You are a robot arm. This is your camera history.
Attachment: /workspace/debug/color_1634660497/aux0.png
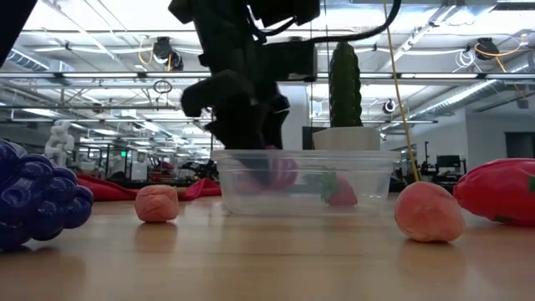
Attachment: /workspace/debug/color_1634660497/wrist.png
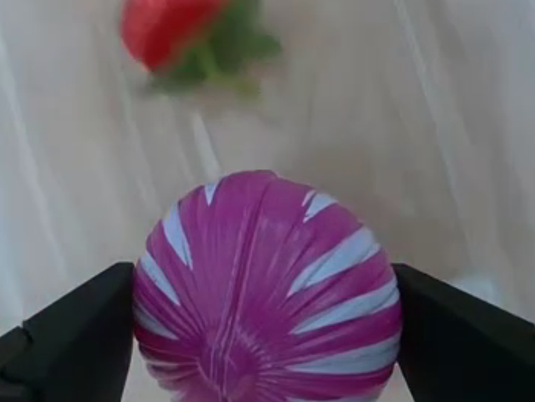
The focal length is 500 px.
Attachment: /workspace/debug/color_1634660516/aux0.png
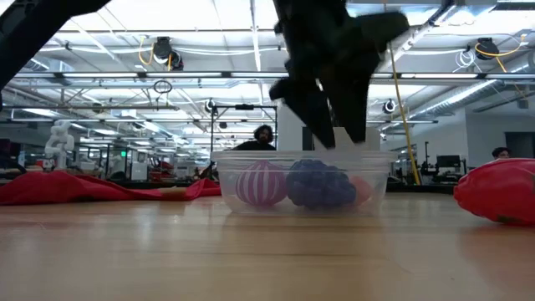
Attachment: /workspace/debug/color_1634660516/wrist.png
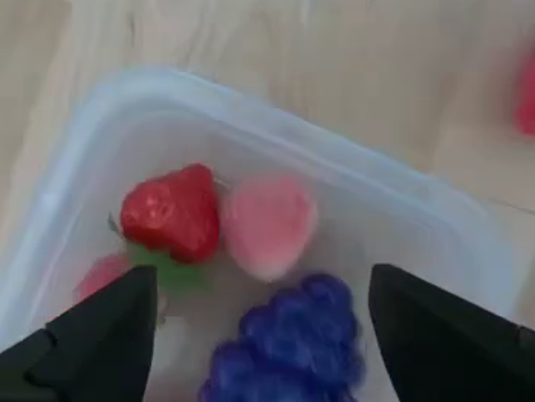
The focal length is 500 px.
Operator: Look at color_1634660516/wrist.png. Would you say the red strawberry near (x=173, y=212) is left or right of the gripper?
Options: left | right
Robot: left
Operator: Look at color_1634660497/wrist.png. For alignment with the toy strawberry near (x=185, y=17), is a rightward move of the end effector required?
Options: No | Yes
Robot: No
